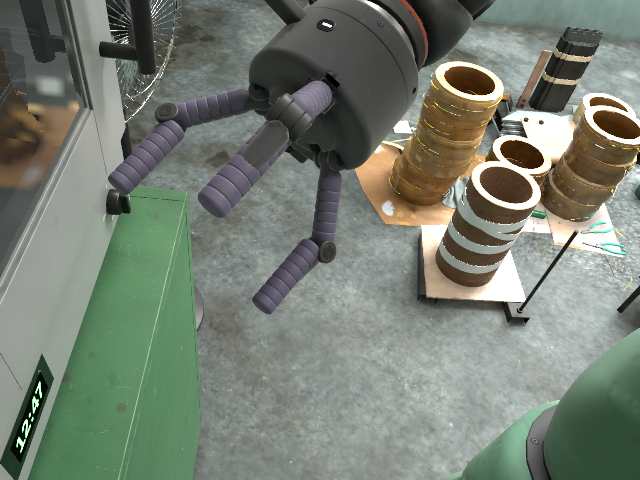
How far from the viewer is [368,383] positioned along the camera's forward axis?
66.58 inches

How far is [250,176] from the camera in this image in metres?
0.215

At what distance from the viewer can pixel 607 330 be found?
1958 millimetres

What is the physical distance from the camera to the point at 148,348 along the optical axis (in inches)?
26.94

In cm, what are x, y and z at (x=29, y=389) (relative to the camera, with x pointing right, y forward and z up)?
(-28.4, 53.2, -14.6)

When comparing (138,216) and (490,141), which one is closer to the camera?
(138,216)

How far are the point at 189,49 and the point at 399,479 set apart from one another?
229.9 centimetres

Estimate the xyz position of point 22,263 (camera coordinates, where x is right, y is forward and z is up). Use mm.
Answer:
(-258, 471, -20)

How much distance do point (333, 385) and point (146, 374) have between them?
106.6 cm

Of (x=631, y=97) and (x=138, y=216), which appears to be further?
(x=631, y=97)

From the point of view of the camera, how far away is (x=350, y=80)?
0.871ft

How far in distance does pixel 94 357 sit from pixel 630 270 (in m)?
2.140

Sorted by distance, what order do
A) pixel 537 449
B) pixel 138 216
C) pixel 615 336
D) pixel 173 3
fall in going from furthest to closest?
pixel 615 336 > pixel 173 3 > pixel 138 216 > pixel 537 449

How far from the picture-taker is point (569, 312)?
1.990 m

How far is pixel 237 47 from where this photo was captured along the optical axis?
114.26 inches

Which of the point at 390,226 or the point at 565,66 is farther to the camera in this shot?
the point at 565,66

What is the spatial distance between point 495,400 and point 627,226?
1.158m

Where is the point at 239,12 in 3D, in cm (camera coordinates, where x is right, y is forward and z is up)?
(-46.8, 316.1, 132.4)

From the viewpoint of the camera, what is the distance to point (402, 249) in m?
2.087

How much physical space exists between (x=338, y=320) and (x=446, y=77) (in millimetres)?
975

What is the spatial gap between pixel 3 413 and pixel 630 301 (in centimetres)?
205.3

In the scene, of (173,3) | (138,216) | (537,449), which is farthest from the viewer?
(173,3)

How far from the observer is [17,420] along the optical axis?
0.511 meters
